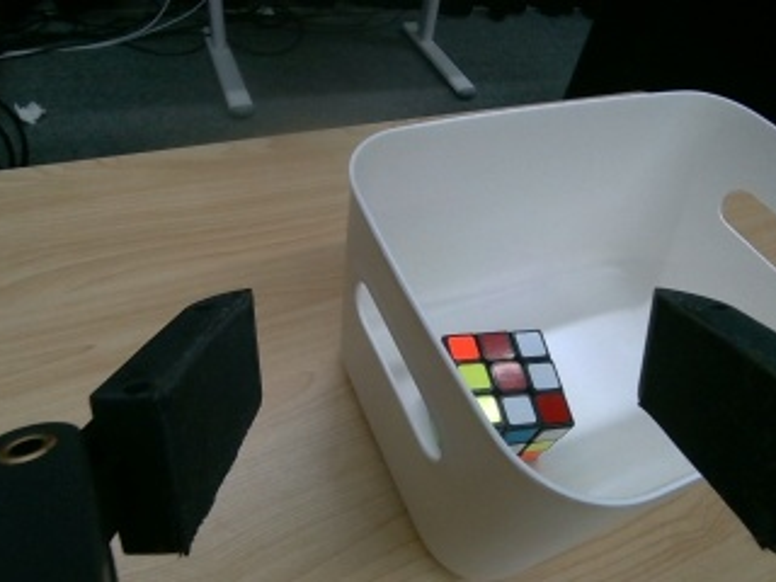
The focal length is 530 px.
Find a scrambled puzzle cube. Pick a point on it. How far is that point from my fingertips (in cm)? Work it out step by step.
Where the fingertips would meet: at (442, 326), depth ≈ 11.4 cm
Scrambled puzzle cube: at (503, 357), depth ≈ 27.4 cm
Forward = object depth − fingertip depth = 27.4 − 11.4 = 16.0 cm
Right of the fingertips ≈ 4.5 cm
Down from the fingertips ≈ 2.7 cm
Total distance = √(forward² + right² + down²) = √(16.0² + 4.5² + 2.7²) = 16.8 cm
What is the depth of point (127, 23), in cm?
173.9
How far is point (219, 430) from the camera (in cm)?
7.9
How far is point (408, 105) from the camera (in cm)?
172.2
